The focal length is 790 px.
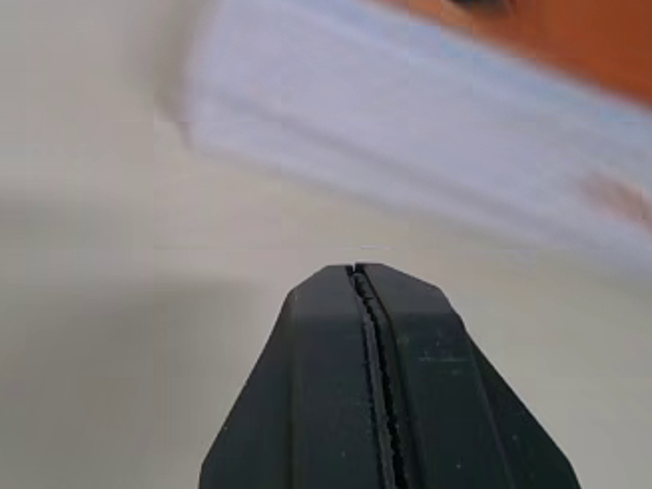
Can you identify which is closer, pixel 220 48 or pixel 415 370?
pixel 415 370

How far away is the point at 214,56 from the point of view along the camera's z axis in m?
0.14

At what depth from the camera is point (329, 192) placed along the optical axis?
16.9 cm

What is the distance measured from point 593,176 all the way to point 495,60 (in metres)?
0.03

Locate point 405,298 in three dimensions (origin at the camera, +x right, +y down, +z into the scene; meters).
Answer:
(0.008, 0.005, 0.082)

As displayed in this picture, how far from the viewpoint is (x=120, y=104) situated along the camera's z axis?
6.65 inches

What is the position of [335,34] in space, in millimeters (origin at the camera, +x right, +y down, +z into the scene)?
(2, -36, 135)

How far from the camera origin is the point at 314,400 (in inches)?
2.64

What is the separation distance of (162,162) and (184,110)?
15 mm

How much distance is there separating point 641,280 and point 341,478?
5.16 inches

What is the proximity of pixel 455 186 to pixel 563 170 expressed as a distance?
21 millimetres

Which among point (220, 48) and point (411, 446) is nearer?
point (411, 446)

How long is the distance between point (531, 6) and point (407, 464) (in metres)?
0.11

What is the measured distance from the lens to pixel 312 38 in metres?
0.14

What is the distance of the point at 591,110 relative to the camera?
140 millimetres

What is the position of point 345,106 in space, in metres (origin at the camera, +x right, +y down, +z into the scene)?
(0.004, -0.026, 0.149)

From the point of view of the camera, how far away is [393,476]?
6.2 centimetres

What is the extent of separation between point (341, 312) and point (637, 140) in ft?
0.29

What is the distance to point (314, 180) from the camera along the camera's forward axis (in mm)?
167

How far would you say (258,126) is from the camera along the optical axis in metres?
0.16
